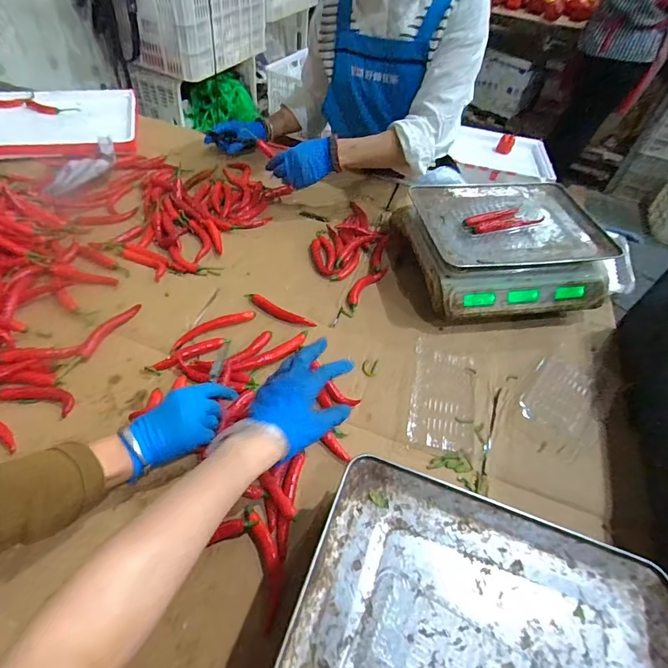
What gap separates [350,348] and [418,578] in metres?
0.35

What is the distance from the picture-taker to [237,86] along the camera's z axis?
2.00 m

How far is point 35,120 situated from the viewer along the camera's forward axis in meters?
1.02

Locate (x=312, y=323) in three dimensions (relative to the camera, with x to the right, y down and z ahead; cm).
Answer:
(-3.7, -1.7, 68.6)

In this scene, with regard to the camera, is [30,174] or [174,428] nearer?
[174,428]

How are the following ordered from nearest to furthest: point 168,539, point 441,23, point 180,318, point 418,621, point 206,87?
1. point 168,539
2. point 418,621
3. point 180,318
4. point 441,23
5. point 206,87

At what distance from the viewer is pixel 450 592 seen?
388 millimetres

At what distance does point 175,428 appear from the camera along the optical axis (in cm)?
47.3

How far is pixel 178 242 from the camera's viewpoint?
2.609 feet

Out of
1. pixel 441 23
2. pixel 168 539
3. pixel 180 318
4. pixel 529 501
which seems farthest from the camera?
pixel 441 23

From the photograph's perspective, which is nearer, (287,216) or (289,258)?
(289,258)

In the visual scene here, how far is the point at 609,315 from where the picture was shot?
2.627 feet

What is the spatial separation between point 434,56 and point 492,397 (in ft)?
2.25

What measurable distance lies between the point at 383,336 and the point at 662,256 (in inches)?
22.91

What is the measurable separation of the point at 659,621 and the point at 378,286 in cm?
59.0

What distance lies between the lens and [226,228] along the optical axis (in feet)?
2.77

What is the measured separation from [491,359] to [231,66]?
197.8 cm

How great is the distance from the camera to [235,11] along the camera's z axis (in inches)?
72.90

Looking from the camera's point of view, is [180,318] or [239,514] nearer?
[239,514]

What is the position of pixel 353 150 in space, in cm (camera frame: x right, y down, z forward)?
(3.9, -37.3, 83.9)

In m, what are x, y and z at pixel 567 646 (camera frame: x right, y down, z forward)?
(0.210, 0.281, 0.371)

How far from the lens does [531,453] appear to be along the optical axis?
23.36 inches

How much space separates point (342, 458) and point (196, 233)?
0.53 metres
